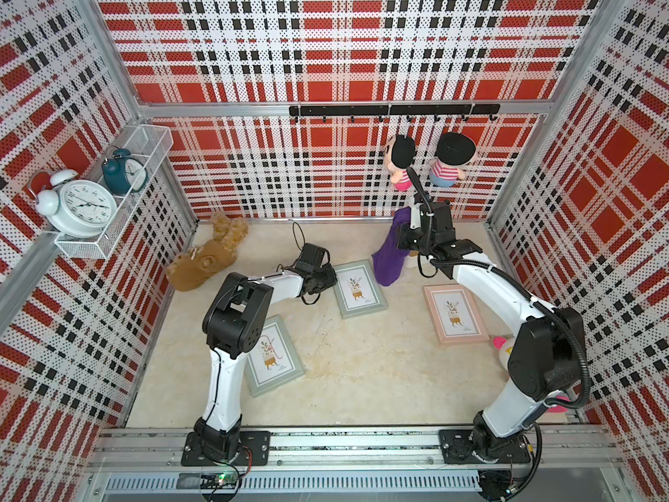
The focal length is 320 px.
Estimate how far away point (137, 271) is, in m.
0.94
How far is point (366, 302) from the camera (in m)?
1.00
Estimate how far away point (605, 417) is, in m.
0.78
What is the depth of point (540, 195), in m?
1.01
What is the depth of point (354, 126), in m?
0.98
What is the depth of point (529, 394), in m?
0.49
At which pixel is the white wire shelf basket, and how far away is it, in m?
(150, 144), 0.921 m
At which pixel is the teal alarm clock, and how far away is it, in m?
(124, 174), 0.721 m
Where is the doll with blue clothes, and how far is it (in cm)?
(453, 150), 93.9 cm
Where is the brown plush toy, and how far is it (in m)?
(188, 269), 0.988 m
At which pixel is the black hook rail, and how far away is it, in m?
(463, 110), 0.901 m
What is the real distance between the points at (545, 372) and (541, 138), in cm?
79.6
